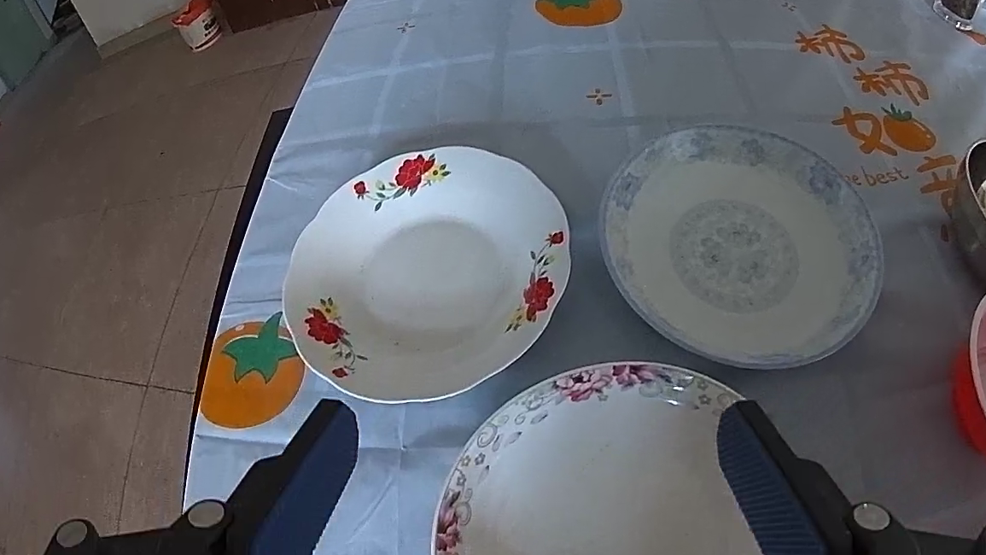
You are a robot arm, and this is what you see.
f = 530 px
<question>Width across the red-flowered plate at (427, 274), please. Reply in plain English.</question>
<answer>Maybe 0.178 metres.</answer>
<question>Please give distance of the red-flowered plate at (427, 274) from the blue-patterned plate at (735, 240). Reply in plain English.</question>
<answer>Looks like 0.197 metres.</answer>
